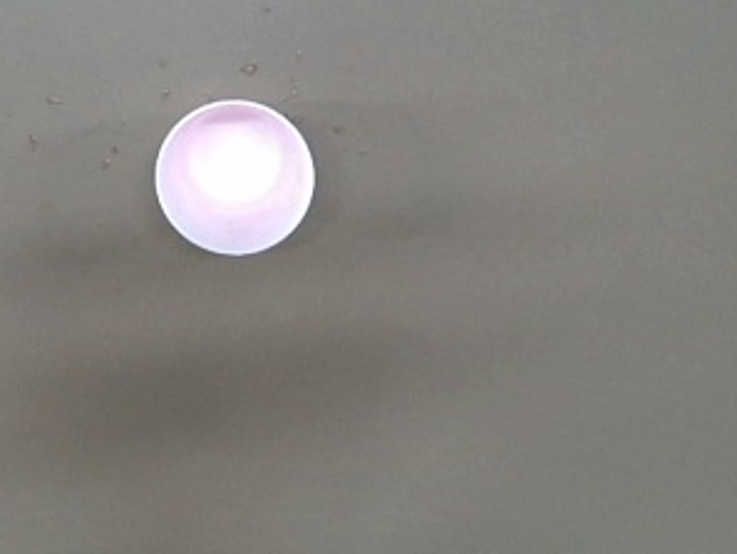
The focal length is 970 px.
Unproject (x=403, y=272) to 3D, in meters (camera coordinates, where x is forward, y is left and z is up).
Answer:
(0.573, -0.019, 0.003)

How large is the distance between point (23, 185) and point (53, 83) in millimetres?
61

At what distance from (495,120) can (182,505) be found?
29.9cm

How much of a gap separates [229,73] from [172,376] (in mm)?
183

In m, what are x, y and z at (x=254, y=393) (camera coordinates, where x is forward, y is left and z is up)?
(0.581, 0.070, -0.070)

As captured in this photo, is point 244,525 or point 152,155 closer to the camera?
point 152,155

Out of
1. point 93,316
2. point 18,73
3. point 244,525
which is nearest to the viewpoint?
point 18,73

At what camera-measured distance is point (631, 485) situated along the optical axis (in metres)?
0.633

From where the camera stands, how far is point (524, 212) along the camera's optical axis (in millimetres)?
573

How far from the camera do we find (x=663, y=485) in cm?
63.6

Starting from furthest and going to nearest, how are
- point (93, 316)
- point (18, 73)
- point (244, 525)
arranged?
point (244, 525), point (93, 316), point (18, 73)

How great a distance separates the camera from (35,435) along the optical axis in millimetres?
568

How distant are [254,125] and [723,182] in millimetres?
276

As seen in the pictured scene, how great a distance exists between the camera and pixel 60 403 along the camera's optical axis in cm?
56.5

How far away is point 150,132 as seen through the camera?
1.734ft

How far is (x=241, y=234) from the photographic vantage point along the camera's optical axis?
49.2 cm

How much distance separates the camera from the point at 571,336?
1.967ft

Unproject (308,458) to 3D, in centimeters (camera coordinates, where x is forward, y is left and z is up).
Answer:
(59.7, 3.8, -11.1)

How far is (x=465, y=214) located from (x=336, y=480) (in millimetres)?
182

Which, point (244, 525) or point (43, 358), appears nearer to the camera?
point (43, 358)

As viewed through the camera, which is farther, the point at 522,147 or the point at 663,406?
the point at 663,406

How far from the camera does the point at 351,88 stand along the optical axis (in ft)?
1.766

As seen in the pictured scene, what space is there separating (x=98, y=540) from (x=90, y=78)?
286mm
